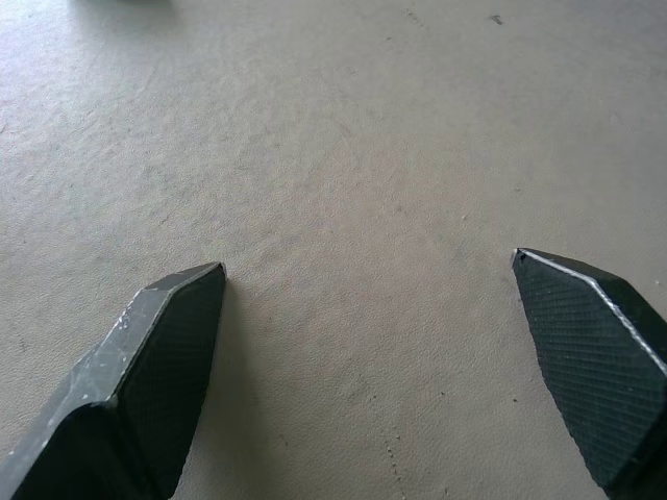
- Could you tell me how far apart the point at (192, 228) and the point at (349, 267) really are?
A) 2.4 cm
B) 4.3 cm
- B)
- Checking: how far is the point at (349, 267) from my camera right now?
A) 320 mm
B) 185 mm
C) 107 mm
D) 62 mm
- C)
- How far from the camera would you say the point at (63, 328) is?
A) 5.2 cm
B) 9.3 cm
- B)
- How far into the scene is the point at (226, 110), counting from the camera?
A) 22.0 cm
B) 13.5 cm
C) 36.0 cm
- B)
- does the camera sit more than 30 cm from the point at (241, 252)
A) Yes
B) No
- B)
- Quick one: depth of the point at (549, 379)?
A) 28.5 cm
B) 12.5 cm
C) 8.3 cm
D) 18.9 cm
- C)
